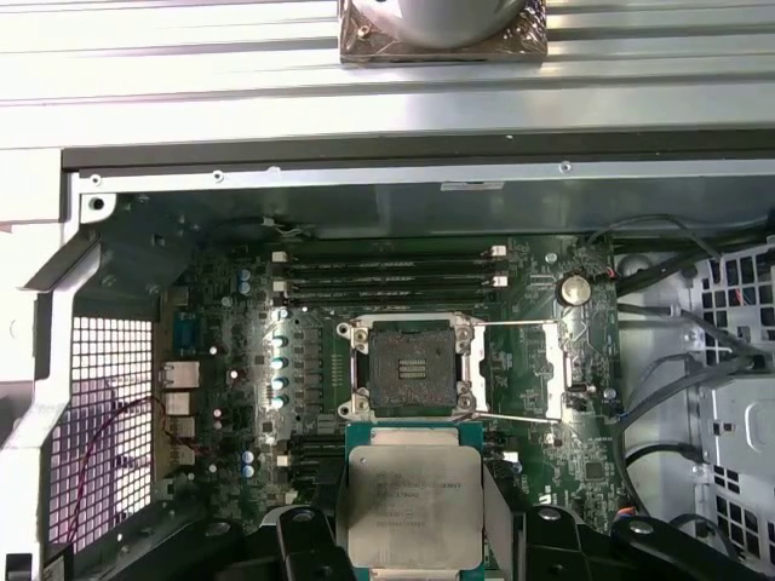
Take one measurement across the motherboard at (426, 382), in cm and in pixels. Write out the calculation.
Real size: about 28.2 cm
Edges: (197, 383), (618, 382)
Size in pixels = sqrt((618 - 197)^2 + (383 - 382)^2) = 421 px
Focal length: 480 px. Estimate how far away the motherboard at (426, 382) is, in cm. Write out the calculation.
Distance = focal length * real size / size in pixels = 480 * 28.2 / 421 = 32.2 cm
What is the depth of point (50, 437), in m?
0.191
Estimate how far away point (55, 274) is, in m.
0.202
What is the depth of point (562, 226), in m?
0.318
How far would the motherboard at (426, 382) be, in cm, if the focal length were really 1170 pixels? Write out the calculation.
Distance = focal length * real size / size in pixels = 1170 * 28.2 / 421 = 78.4 cm
